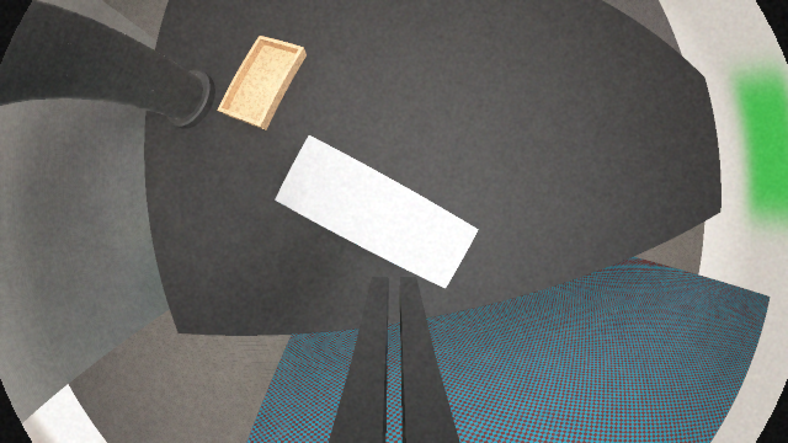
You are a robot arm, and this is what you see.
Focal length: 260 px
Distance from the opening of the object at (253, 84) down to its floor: 18 mm
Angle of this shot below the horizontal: 81°
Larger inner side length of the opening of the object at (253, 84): 111 mm
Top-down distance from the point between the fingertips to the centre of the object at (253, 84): 249 mm
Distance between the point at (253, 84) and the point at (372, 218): 272 mm
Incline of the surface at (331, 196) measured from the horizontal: 0°
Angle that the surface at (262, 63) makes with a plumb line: 89°
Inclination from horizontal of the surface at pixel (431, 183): 0°
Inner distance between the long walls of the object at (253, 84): 65 mm
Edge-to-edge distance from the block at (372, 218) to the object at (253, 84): 96 mm
